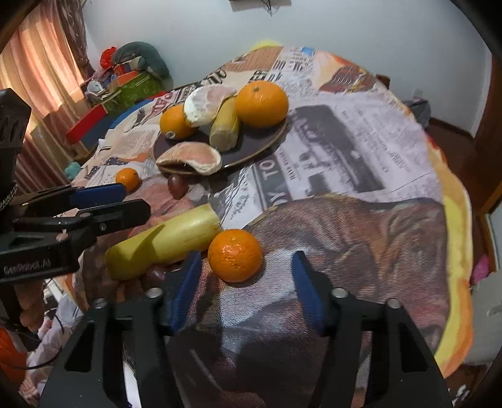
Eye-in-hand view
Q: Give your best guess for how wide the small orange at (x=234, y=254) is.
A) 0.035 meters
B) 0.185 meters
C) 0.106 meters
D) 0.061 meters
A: A
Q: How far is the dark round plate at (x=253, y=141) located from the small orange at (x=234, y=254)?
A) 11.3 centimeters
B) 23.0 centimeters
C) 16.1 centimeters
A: C
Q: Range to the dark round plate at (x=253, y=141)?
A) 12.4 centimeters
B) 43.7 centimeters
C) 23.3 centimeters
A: C
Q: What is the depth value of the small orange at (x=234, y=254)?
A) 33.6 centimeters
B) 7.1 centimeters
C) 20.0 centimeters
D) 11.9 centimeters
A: D
